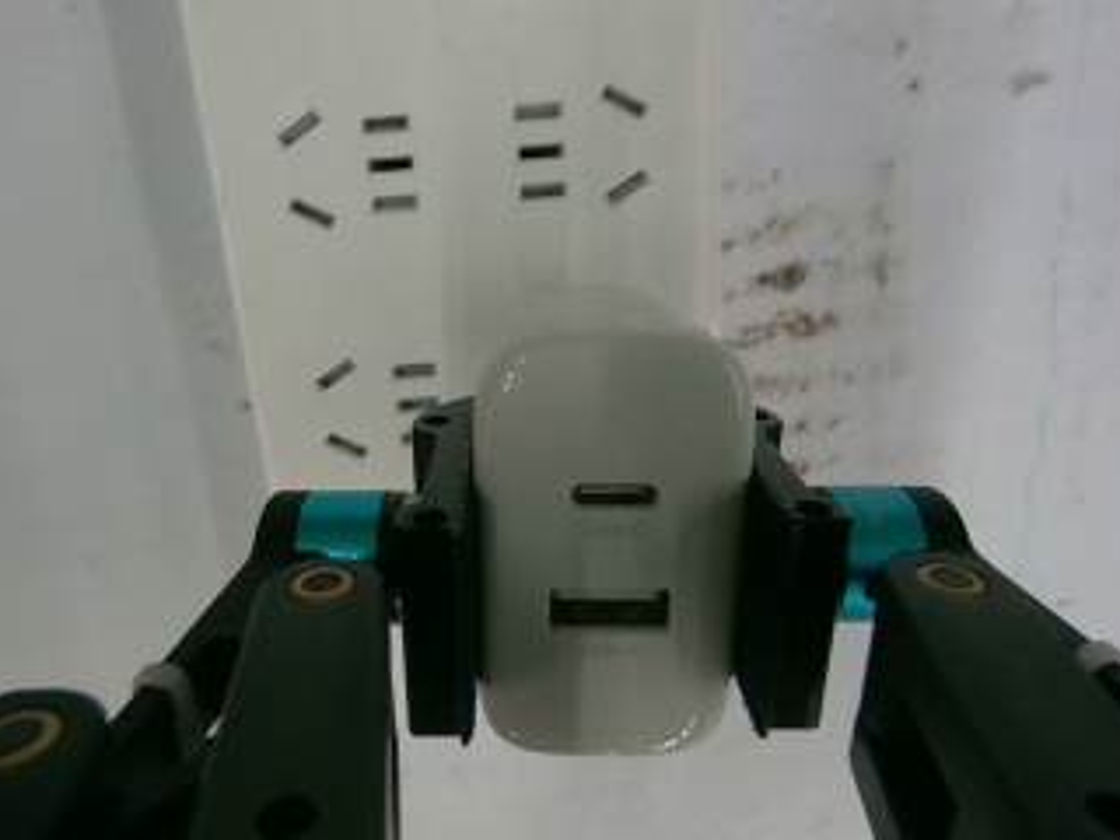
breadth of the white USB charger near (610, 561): 30 millimeters
